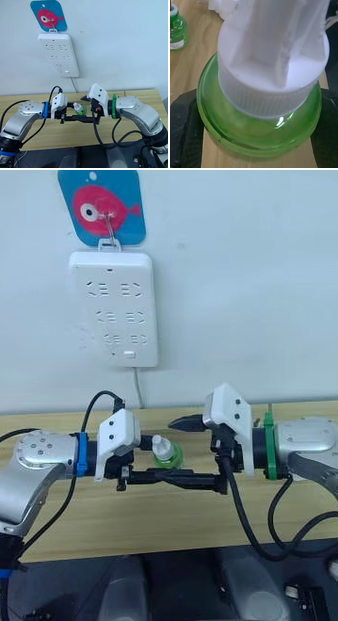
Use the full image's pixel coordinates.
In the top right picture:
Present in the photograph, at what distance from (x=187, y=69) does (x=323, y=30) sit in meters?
0.241

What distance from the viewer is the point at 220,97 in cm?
6.9

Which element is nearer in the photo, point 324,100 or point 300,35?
point 300,35

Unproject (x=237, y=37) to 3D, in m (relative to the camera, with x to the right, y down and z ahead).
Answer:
(-0.004, -0.011, 0.056)

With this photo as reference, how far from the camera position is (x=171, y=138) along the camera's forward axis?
0.061 m

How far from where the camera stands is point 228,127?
69 mm

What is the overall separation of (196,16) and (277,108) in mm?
312

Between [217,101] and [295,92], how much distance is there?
2.4cm

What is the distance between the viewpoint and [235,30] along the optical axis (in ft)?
0.188

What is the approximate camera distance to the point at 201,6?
355mm

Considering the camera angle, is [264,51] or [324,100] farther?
[324,100]

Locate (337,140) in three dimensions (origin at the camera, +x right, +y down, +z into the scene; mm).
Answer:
(24, 16, 69)

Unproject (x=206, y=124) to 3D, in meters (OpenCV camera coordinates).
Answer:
(-0.015, 0.013, 0.073)

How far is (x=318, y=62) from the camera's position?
62mm

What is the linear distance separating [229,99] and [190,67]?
228mm

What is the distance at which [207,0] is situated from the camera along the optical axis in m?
0.369

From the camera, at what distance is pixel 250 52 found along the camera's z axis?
0.056 m

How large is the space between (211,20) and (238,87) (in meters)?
0.302

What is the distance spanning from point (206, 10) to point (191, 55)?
97 millimetres

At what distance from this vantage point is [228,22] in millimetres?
60
